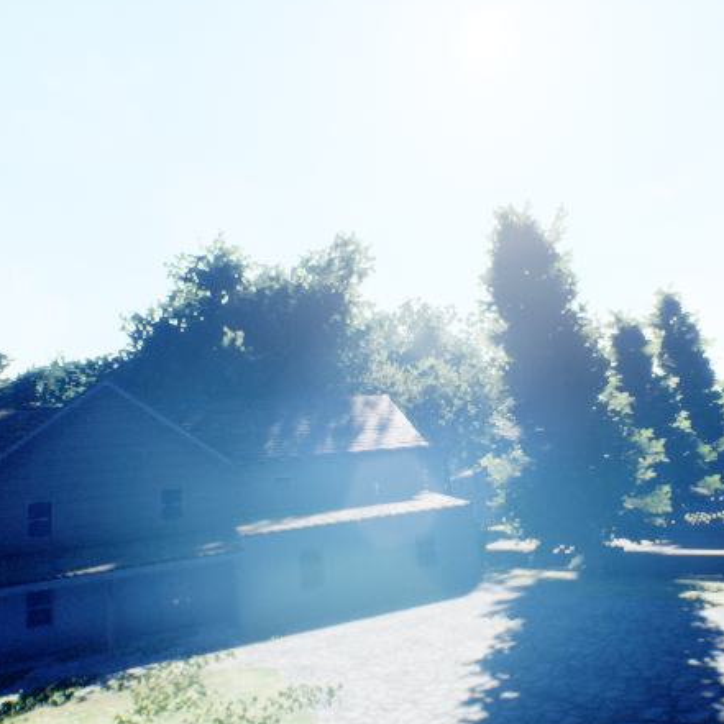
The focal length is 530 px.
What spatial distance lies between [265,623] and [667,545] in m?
19.4

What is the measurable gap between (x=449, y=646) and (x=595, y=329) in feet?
45.9

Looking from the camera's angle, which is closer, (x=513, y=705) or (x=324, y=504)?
(x=513, y=705)

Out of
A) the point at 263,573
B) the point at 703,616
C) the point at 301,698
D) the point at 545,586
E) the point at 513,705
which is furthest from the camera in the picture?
the point at 263,573

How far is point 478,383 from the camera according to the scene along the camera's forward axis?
4047cm

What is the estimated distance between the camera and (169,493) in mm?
25082

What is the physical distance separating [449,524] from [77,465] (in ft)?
54.2

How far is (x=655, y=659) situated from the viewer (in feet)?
29.9

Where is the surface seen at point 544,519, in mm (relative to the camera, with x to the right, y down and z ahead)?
(7207, 6247, 19593)

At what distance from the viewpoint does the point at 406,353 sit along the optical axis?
219 feet

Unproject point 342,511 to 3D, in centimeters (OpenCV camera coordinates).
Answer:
(-79, 688, 2363)

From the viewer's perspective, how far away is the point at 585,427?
1929 cm

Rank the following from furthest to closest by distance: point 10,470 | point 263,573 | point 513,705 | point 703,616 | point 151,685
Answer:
point 10,470 → point 263,573 → point 151,685 → point 703,616 → point 513,705

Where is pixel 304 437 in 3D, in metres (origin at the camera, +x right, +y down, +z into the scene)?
(-2.95, 4.20, 28.55)

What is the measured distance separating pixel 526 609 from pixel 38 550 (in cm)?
1977

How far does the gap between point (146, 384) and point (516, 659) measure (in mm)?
34755

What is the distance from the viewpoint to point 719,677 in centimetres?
775

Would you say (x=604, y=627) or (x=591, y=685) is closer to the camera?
(x=591, y=685)

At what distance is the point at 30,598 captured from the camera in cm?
2238

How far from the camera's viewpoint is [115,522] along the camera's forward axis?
78.1 feet

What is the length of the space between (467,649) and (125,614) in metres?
16.9

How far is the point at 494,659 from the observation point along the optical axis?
10825mm

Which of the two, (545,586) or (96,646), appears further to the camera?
(96,646)
